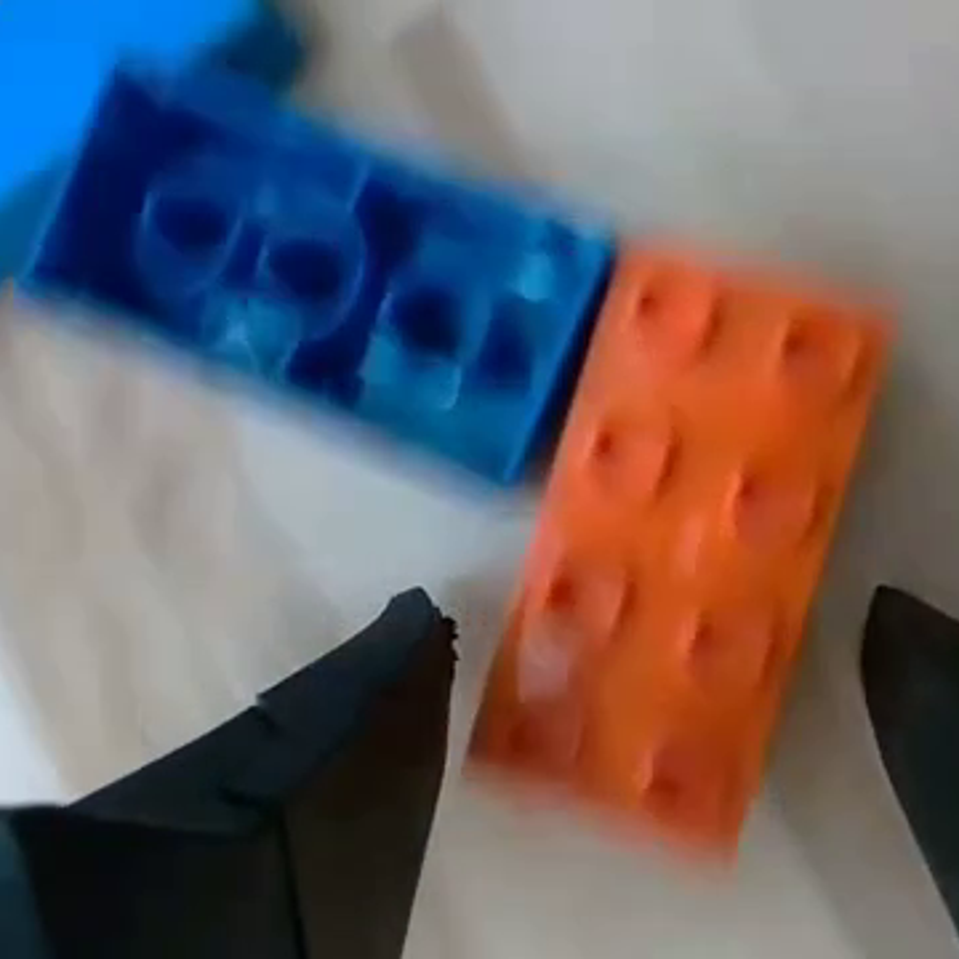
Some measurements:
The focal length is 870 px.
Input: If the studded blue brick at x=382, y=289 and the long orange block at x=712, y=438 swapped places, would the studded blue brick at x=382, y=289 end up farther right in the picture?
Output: Yes
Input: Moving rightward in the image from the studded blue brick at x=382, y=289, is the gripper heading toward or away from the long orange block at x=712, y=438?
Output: Toward
